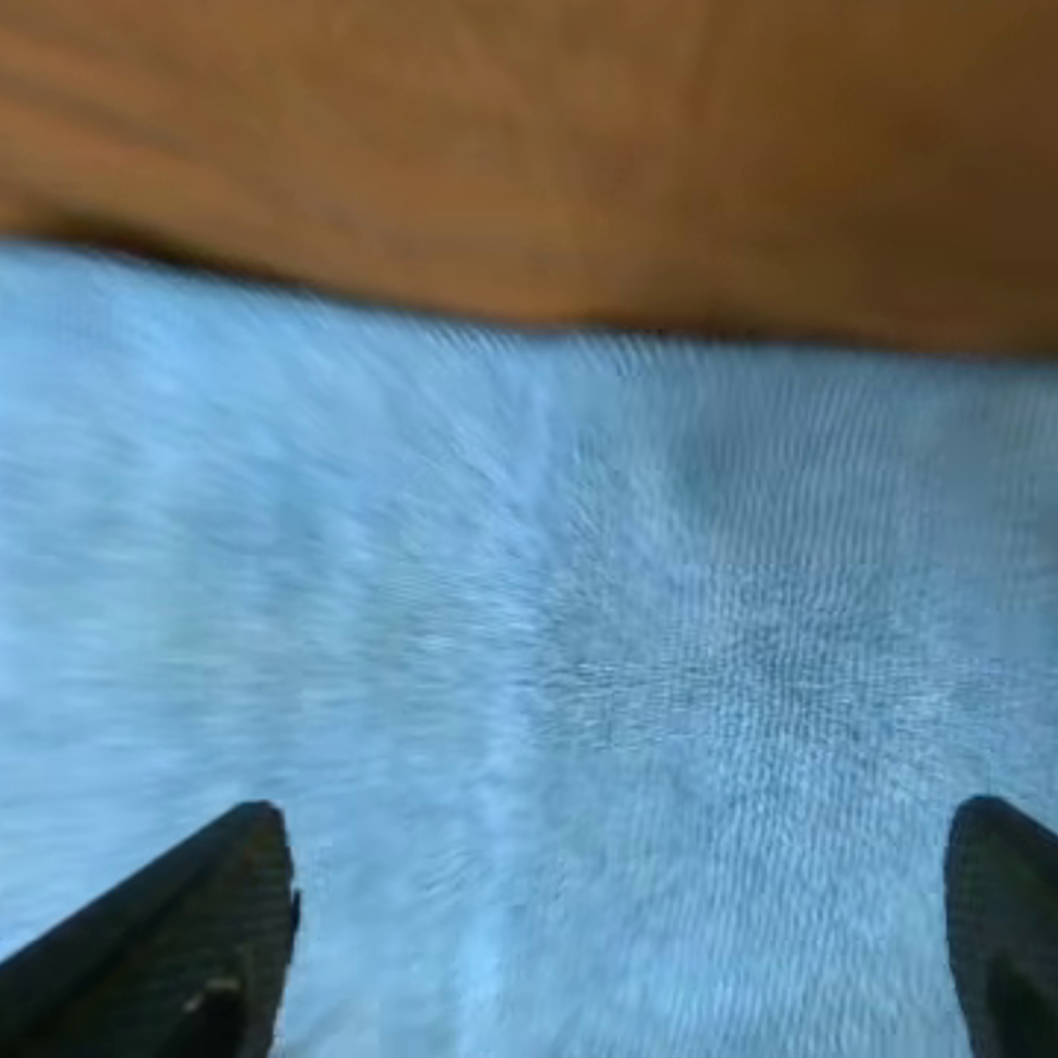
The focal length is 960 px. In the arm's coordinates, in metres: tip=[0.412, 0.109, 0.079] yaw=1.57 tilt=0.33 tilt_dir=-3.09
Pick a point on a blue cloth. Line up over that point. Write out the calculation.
Blue cloth: pixel (618, 612)
Going straight down, the gripper lands at: (614, 666)
Offset right in the picture: about 0.001 m
Offset up in the picture: about 0.010 m
Picture right, in the arm's axes = (cos(yaw), sin(yaw)) = (cos(1.57), sin(1.57)) = (0.001, 1.000)
Picture up, in the arm's axes = (-sin(yaw), cos(yaw)) = (-1.000, 0.001)
Move = offset right * picture right + offset up * picture up = 0.001 * (0.001, 1.000) + 0.010 * (-1.000, 0.001) = (-0.010, 0.001) m
Target = tip + move = (0.412, 0.109) + (-0.010, 0.001) = (0.402, 0.110) m
Length of the move = sqrt((-0.010)^2 + 0.001^2) = 0.010 m
Lined up before the move (within 0.02 m)? 0.010 < 0.02, so yes
